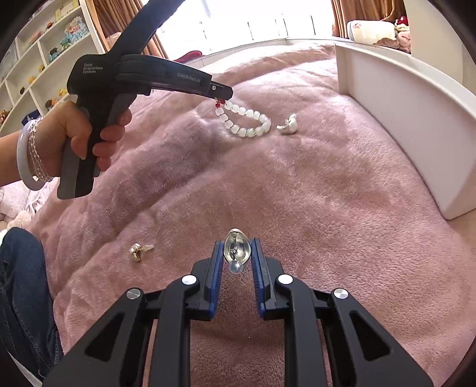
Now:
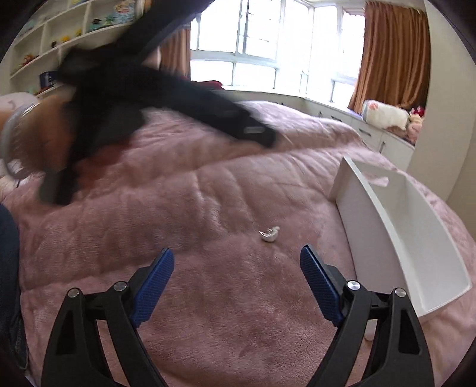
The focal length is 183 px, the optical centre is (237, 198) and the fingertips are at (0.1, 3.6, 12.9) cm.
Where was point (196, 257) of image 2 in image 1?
[212, 171]
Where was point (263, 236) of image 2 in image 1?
[282, 128]
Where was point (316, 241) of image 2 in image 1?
[343, 121]
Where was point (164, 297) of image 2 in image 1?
[182, 228]
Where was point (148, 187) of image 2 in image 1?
[150, 138]
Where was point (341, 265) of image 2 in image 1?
[381, 139]
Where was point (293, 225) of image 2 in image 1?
[312, 113]
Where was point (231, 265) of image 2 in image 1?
[253, 164]
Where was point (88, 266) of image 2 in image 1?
[102, 233]
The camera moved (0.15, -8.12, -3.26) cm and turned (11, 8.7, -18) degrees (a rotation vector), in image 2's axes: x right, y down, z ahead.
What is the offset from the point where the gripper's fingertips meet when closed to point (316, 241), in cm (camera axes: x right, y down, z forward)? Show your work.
Same point in image 1: (343, 121)
Lens distortion: too large to triangulate
Depth by eye ~ 25.1 cm
Right of the camera ~ 11.8 cm
Down from the camera ~ 6.5 cm
Offset = (right, down, depth) - fingertips = (11.8, 6.5, 25.1) - (0.1, 3.6, 12.9) = (11.7, 2.9, 12.2) cm
Would the fingertips close on that exact spot? no
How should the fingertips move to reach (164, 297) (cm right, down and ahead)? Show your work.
Same point in image 1: (182, 228)
Lens distortion: too large to triangulate
Depth by eye ~ 18.0 cm
Right of the camera ~ -8.6 cm
Down from the camera ~ 11.7 cm
Offset = (right, down, depth) - fingertips = (-8.6, 11.7, 18.0) - (0.1, 3.6, 12.9) = (-8.7, 8.1, 5.1) cm
Would the fingertips close on that exact spot? no
